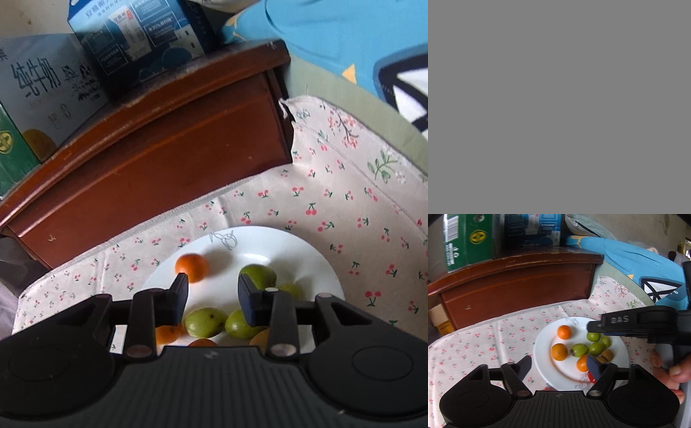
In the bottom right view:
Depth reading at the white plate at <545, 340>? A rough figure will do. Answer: The white plate at <545, 340> sits about 10 inches away.
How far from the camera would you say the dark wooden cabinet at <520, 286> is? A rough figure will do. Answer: That's 11 inches.
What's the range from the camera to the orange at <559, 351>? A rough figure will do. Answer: Roughly 9 inches.
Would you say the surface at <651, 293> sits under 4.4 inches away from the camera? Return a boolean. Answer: False
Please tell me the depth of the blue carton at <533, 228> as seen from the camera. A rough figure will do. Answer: The depth is 14 inches.
